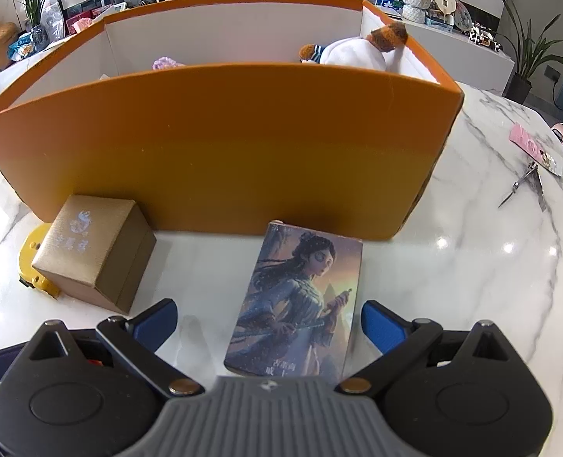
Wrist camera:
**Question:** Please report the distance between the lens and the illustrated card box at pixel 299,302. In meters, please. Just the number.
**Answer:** 0.140

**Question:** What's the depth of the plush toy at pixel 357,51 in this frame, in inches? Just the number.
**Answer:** 6.4

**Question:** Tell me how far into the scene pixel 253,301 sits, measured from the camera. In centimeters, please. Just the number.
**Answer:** 14.0

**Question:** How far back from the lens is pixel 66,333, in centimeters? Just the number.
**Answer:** 6.7

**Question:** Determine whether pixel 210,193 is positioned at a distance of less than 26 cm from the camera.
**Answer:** Yes.

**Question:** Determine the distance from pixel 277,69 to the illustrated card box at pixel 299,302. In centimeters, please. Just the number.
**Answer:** 10.5

